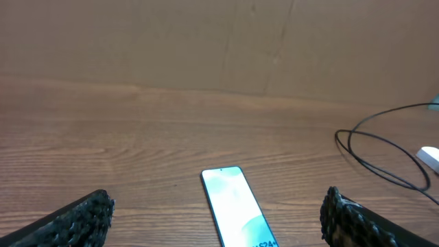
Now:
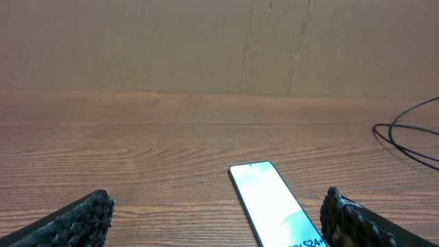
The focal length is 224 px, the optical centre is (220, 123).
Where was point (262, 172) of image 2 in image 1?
[231, 177]
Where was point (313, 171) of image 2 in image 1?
[277, 176]
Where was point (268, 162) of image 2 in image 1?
[237, 167]
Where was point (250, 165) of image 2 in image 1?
[221, 170]
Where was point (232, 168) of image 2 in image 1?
[204, 172]
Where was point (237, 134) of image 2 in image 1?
[212, 136]
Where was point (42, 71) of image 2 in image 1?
[10, 56]
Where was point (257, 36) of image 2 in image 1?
[238, 38]
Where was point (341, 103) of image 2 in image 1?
[311, 107]
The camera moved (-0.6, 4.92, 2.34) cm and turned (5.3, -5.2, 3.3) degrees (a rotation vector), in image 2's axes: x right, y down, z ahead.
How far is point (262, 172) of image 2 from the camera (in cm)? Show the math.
Same point in image 1: (231, 177)
Lens distortion: small
With the camera's turn undone = (231, 177) rotated by (-5.3, 5.2, -3.3) degrees = (256, 199)
Disparity in y = 199 - 172 = 27 px
Pixels from centre = 199 - 123 = 76 px
Depth = (focal length * move down - pixels from centre * move ahead) / disparity = (224 * 4.92 - 76 * 2.34) / 27 = (1102.08 - 177.84) / 27 = 924.24 / 27 = 34.2 cm
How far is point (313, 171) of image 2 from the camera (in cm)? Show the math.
Same point in image 1: (277, 176)
Lens distortion: small
With the camera's turn undone = (277, 176) rotated by (-5.3, 5.2, -3.3) degrees = (305, 196)
Disparity in y = 196 - 171 = 25 px
Pixels from centre = 196 - 123 = 73 px
Depth = (focal length * move down - pixels from centre * move ahead) / disparity = (224 * 4.92 - 73 * 2.34) / 25 = (1102.08 - 170.82) / 25 = 931.26 / 25 = 37.3 cm
